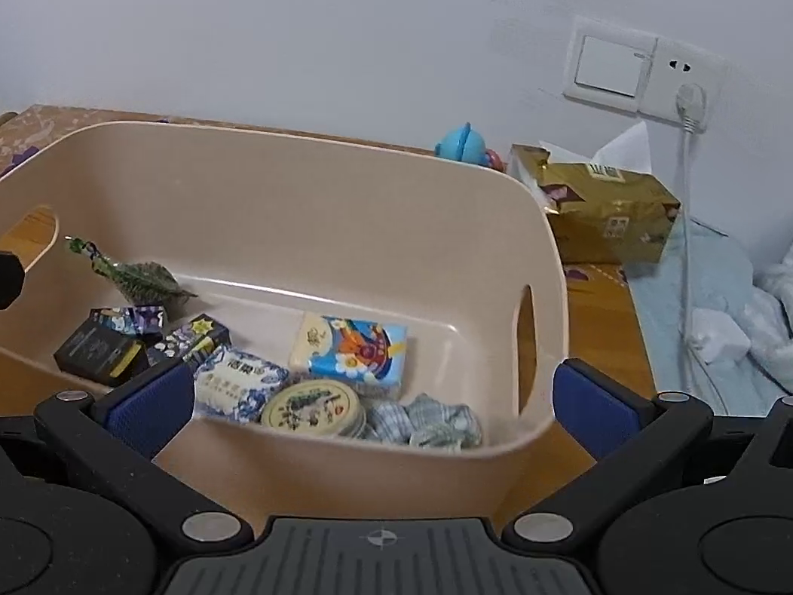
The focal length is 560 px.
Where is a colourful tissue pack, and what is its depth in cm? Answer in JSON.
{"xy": [362, 354], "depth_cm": 32.0}
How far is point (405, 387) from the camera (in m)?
0.329
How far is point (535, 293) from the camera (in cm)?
27.0
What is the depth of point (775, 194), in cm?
57.1
